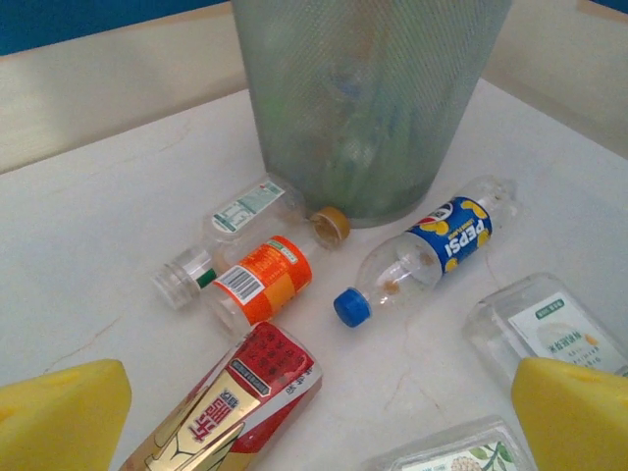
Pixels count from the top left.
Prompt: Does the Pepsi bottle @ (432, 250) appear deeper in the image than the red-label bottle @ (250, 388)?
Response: yes

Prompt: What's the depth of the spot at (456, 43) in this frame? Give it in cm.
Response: 27.6

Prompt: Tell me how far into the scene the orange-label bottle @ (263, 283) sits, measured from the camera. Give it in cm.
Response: 32.0

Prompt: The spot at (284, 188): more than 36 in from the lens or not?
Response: no

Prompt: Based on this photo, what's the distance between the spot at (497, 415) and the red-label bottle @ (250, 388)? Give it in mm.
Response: 204

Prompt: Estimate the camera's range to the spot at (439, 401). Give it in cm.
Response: 31.7

